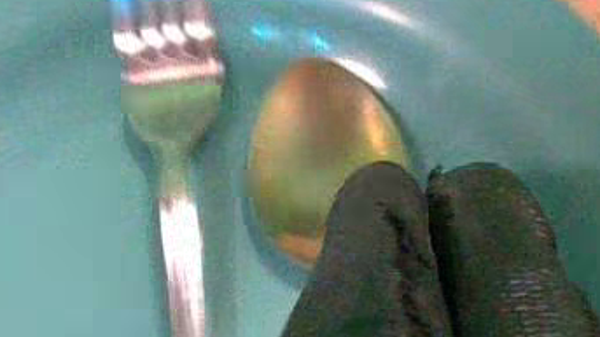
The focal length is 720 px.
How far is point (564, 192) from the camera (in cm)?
16.0
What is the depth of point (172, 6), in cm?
17.8
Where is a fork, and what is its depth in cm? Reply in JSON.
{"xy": [165, 37], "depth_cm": 17.7}
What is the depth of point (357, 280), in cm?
6.9
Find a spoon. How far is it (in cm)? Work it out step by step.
Position in the image: (324, 124)
Edges: (253, 212), (373, 90)
Span in the image = sqrt((373 - 253)**2 + (212 - 90)**2) = 171 px
Real span ~ 3.9 cm
Depth = focal length * real span / span in the image = 720 * 3.9 / 171 = 16.4 cm
